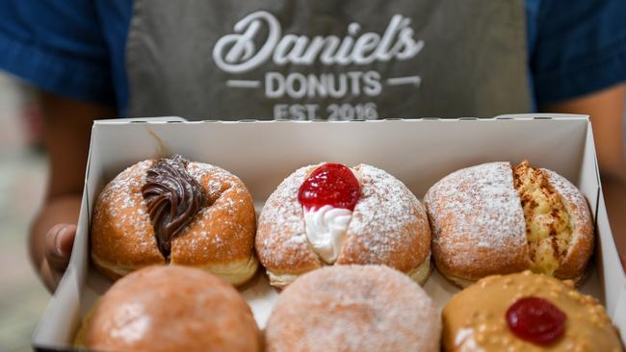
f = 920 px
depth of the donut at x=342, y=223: 50 cm
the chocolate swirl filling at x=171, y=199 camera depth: 51 cm
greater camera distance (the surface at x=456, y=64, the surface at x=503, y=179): The surface at x=456, y=64
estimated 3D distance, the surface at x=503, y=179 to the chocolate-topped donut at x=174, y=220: 19 cm
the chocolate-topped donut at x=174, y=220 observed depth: 51 cm
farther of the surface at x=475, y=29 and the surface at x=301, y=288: The surface at x=475, y=29
